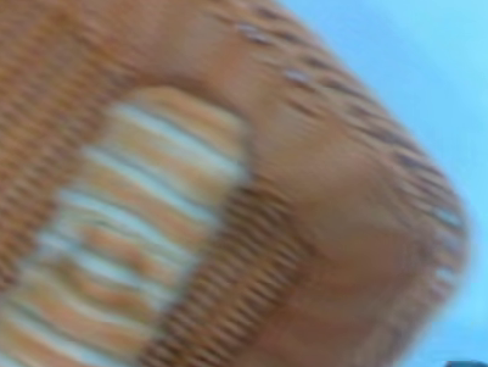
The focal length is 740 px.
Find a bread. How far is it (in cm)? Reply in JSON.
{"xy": [116, 255], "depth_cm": 28.5}
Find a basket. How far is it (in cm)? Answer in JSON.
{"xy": [341, 249], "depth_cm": 32.0}
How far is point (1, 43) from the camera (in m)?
0.322
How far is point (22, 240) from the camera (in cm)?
32.2
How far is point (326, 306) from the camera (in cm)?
31.4
